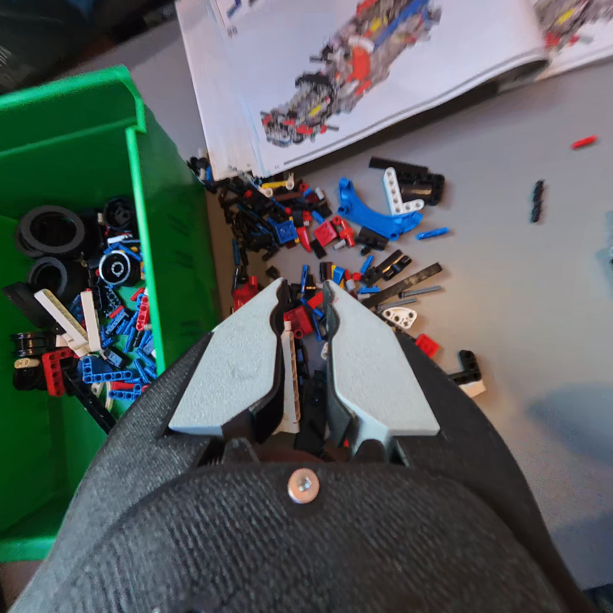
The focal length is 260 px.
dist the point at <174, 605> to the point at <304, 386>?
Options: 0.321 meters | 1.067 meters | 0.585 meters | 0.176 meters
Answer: 0.176 meters
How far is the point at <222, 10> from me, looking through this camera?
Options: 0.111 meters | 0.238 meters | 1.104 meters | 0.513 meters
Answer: 0.238 meters
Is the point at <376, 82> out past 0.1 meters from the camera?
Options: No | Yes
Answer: Yes
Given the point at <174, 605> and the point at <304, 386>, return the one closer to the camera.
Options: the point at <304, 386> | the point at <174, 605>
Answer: the point at <174, 605>
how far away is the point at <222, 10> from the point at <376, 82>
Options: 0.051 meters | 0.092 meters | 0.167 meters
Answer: 0.167 meters
